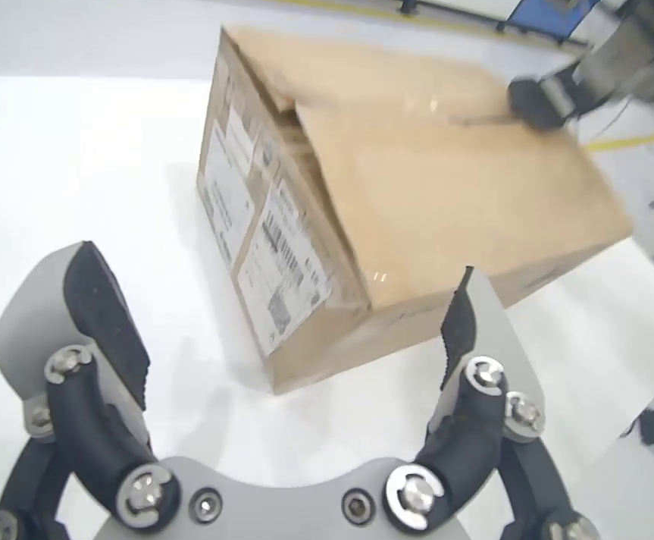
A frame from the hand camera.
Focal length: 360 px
Which of the spot at x=179, y=422 and the spot at x=386, y=392 is at the front, depth-wise?
[A] the spot at x=179, y=422
[B] the spot at x=386, y=392
Answer:
[A]
Which of the spot at x=633, y=479 and the spot at x=77, y=226 is at the front, depth-wise?
[A] the spot at x=77, y=226
[B] the spot at x=633, y=479
Answer:
[A]
Which of the spot at x=16, y=400 and the spot at x=102, y=320 is at the front, depth-wise?
[A] the spot at x=16, y=400
[B] the spot at x=102, y=320
Answer:
[B]
Which of the box at pixel x=456, y=174 and the spot at x=48, y=124 is at the front, depth-wise?
[A] the spot at x=48, y=124
[B] the box at pixel x=456, y=174
Answer:
[B]
Between the box at pixel x=456, y=174 and the spot at x=48, y=124, how far is it?
[A] 62 cm
[B] 40 cm
[C] 96 cm
Answer:
[B]
how far is it the spot at x=77, y=226 to the spot at x=102, y=320
[A] 47 cm
[B] 27 cm
[C] 82 cm
Answer:
[B]
What's the distance between the spot at x=179, y=422 and the spot at x=633, y=479?
[A] 178 cm
[B] 317 cm
Answer:
[A]
